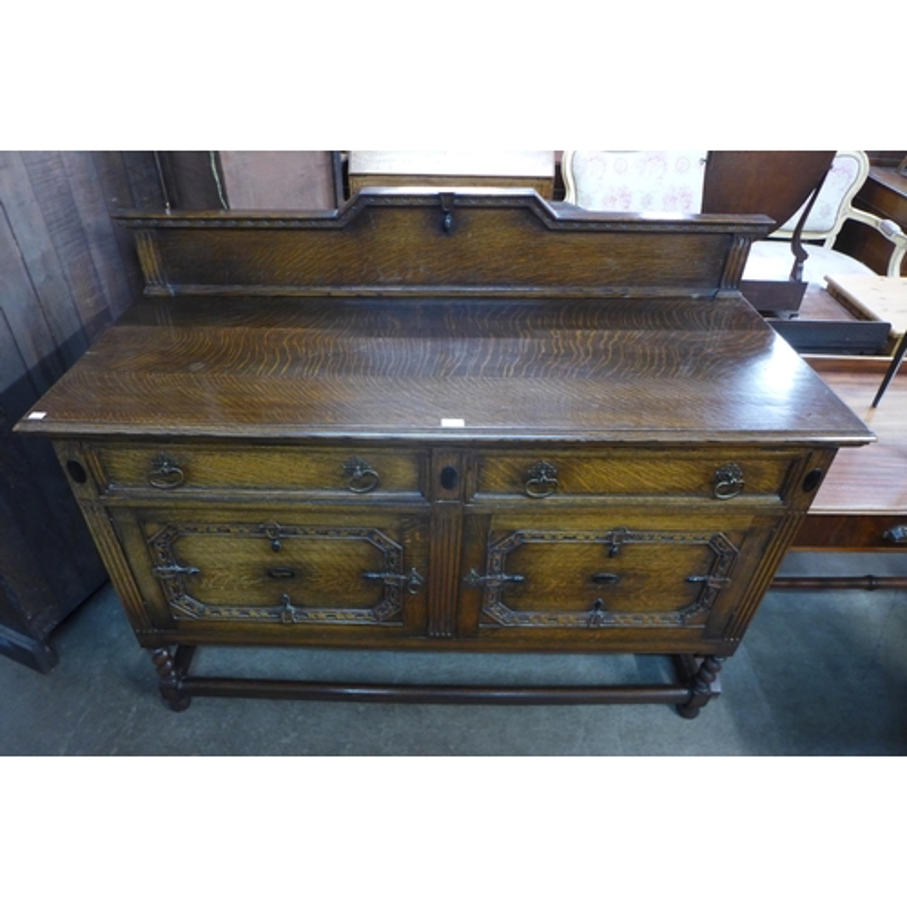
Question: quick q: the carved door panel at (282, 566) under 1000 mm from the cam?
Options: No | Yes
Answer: No

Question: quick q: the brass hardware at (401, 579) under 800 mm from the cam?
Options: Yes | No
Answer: No

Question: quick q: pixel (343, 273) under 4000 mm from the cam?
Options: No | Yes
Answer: Yes

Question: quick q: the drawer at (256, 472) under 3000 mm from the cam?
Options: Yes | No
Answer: Yes

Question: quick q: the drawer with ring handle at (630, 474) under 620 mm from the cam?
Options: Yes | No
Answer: No

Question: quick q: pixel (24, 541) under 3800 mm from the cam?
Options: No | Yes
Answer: Yes

